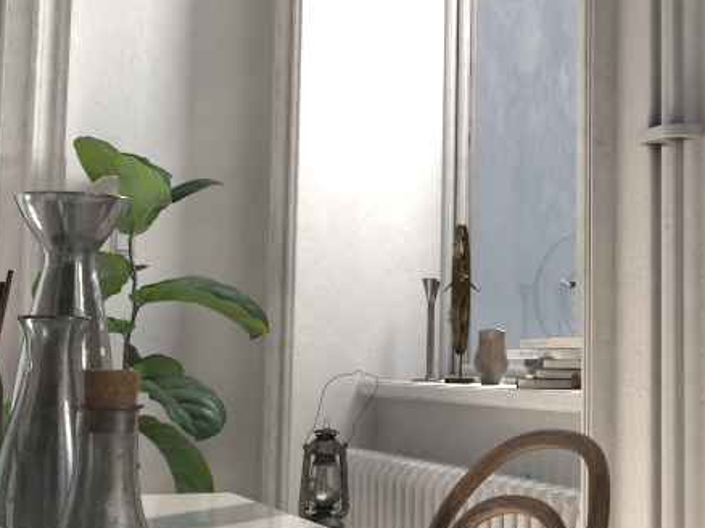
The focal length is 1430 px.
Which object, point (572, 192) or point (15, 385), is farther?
point (572, 192)

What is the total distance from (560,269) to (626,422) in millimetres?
1375

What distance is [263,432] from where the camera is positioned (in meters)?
4.41

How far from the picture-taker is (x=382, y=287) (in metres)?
4.26

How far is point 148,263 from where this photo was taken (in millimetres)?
4406

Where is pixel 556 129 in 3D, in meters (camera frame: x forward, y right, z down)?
(3.73, 0.54, -0.35)

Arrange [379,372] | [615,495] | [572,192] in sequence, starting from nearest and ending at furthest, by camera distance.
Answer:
1. [615,495]
2. [572,192]
3. [379,372]

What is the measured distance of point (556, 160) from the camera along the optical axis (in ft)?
12.2

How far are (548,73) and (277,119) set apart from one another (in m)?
0.90

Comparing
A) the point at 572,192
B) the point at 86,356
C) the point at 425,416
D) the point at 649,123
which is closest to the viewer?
the point at 86,356

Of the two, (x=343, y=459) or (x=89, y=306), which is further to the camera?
(x=343, y=459)

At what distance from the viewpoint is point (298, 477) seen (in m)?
4.14

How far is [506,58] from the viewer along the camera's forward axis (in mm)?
4051

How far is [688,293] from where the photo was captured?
216 centimetres

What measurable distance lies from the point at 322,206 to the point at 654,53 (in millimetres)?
2084

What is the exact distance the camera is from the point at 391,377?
4251 millimetres

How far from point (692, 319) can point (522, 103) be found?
1.87 m

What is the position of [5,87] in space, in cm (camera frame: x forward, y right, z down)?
(434, -103, -53)

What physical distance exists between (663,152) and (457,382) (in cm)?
157

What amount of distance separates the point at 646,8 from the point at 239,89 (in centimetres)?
237

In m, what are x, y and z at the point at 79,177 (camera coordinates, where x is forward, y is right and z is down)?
(4.35, -0.81, -0.26)

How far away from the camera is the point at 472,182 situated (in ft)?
13.9

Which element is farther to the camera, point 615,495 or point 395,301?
point 395,301
